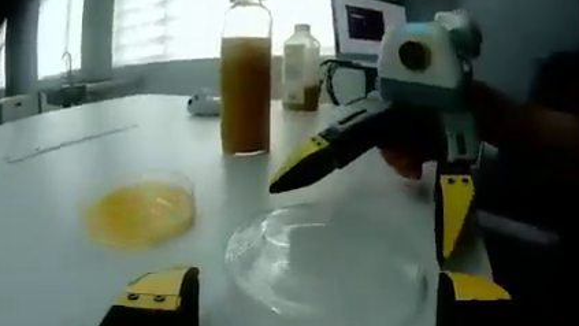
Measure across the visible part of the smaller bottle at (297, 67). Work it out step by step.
Physical span ≈ 9.2 cm
Edges: (282, 67), (319, 67)
Span in pixels = 319 - 282 = 37 px
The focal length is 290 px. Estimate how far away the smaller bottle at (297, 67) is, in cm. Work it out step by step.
Distance from the camera = focal length × physical span / span in pixels = 290 × 9.2 / 37 = 72.1 cm
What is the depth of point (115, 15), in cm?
171.6
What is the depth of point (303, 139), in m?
0.46
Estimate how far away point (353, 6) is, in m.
0.90
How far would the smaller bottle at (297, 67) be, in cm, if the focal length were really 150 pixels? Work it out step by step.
Distance from the camera = focal length × physical span / span in pixels = 150 × 9.2 / 37 = 37.3 cm
